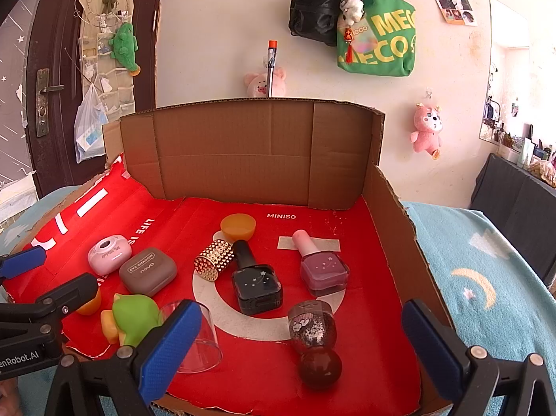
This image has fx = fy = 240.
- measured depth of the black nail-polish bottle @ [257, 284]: 6.8 in
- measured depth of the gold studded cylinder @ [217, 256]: 7.7 in
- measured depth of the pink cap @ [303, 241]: 9.1 in
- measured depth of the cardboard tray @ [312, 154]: 10.8 in
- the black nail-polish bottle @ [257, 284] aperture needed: 1.3 in
